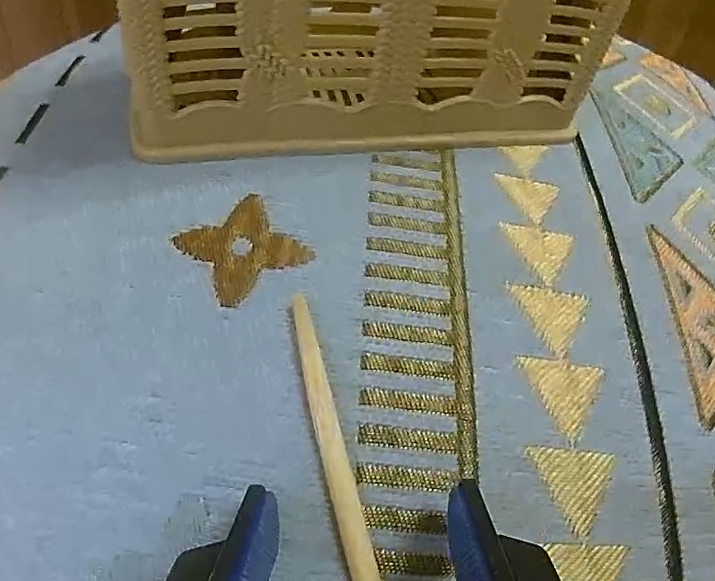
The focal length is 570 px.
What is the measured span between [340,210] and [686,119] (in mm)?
220

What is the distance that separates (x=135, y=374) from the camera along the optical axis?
14.3 cm

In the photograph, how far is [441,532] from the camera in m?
0.13

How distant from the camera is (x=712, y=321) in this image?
180 millimetres

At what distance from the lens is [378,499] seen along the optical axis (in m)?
0.13

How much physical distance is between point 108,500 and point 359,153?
14.6 cm

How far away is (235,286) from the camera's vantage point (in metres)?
0.16

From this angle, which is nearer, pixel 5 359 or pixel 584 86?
pixel 5 359

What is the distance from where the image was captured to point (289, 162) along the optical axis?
200 millimetres

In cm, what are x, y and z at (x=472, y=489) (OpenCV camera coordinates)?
(2.4, 4.1, 11.1)

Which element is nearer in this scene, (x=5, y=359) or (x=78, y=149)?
(x=5, y=359)

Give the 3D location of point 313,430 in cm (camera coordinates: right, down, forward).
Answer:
(-1.1, 3.5, 14.0)

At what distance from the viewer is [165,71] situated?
0.17 m

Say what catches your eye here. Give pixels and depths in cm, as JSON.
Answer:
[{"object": "blue patterned cloth", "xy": [46, 397], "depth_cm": 13.6}]

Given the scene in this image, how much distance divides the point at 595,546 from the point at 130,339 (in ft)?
0.46

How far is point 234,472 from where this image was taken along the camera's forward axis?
130 millimetres

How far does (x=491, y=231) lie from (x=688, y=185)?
0.12 m

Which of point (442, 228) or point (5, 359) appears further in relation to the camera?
point (442, 228)
